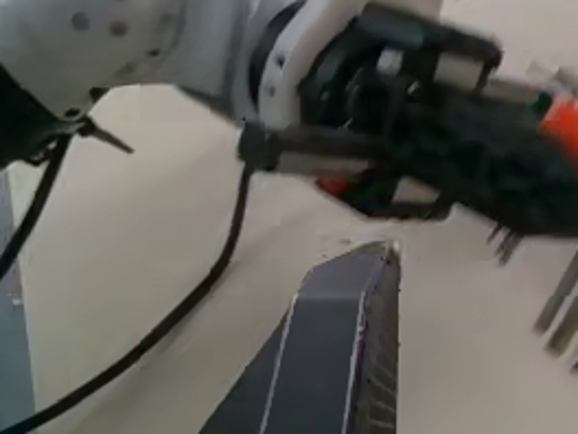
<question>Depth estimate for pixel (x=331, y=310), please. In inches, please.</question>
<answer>It's 3.1 in away.</answer>
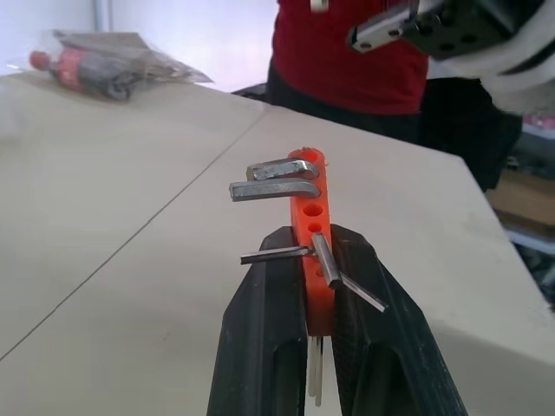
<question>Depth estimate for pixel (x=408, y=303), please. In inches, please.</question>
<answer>It's 2.6 in away.</answer>
